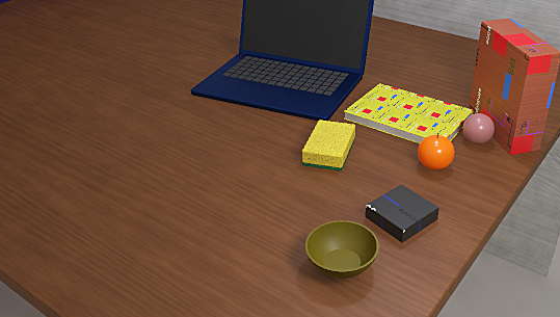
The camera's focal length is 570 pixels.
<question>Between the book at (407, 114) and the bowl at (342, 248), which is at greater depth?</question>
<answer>the book</answer>
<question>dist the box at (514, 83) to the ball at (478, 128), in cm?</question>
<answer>10.2 cm</answer>
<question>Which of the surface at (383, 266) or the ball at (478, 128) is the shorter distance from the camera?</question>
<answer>the surface at (383, 266)</answer>
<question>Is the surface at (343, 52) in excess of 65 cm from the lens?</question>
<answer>yes</answer>
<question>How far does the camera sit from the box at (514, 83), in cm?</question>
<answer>94.0 cm</answer>
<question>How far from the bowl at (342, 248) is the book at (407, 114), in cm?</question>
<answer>38.7 cm</answer>
